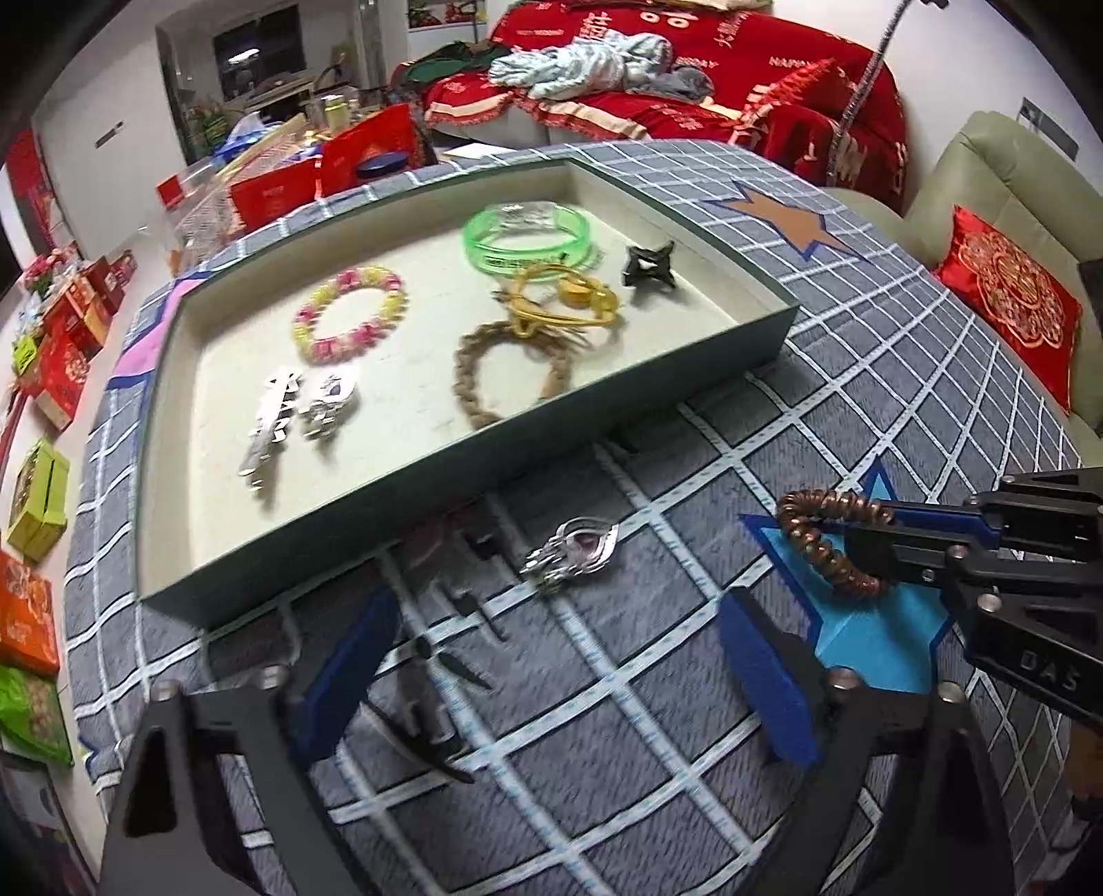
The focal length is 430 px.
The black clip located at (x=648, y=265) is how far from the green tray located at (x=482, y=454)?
I get 14.4 centimetres.
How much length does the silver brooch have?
3.2 centimetres, roughly.
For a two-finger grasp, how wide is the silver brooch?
About 1.9 centimetres, judging by the image.
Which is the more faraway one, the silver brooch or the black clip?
The black clip, it's more distant.
